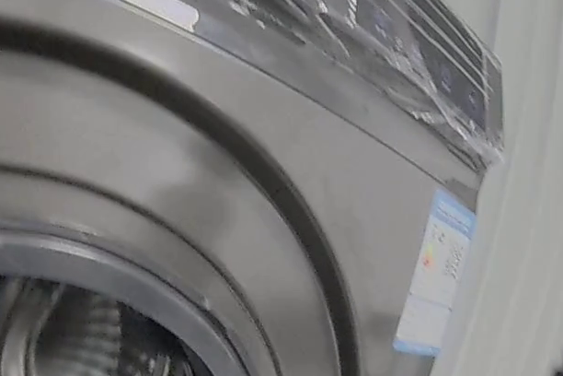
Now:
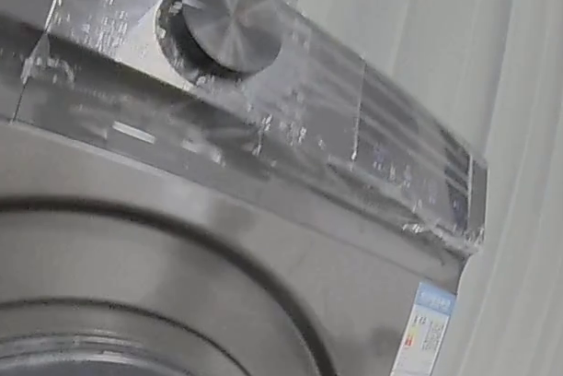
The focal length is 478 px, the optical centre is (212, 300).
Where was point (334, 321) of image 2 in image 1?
[337, 222]
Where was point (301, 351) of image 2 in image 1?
[299, 260]
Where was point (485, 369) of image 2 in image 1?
[489, 339]
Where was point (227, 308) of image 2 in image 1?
[202, 191]
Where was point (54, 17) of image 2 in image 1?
out of view
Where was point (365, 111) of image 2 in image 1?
out of view
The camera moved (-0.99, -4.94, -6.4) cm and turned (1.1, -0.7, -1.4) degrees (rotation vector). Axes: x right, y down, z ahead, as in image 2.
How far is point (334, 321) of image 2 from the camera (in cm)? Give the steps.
Match in image 1: (337, 222)
Lens distortion: small
With the camera's turn undone = (337, 222) rotated by (-1.1, 0.7, 1.4) degrees = (345, 234)
Shift in y = 234 - 321 = -87 px
Pixels from centre = 234 - 300 = -66 px
Depth = (focal length * move down - pixels from centre * move ahead) / shift = (478 * (-4.94) - (-66) * (-6.4)) / (-87) = (-2361.32 - 422.4) / (-87) = -2783.72 / (-87) = 32.0 cm
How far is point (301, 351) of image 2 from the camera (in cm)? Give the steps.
Match in image 1: (299, 260)
Lens distortion: small
With the camera's turn undone = (299, 260) rotated by (-1.1, 0.7, 1.4) degrees = (306, 271)
Shift in y = 271 - 351 = -80 px
Pixels from centre = 271 - 300 = -29 px
Depth = (focal length * move down - pixels from centre * move ahead) / shift = (478 * (-4.94) - (-29) * (-6.4)) / (-80) = (-2361.32 - 185.6) / (-80) = -2546.92 / (-80) = 31.8 cm
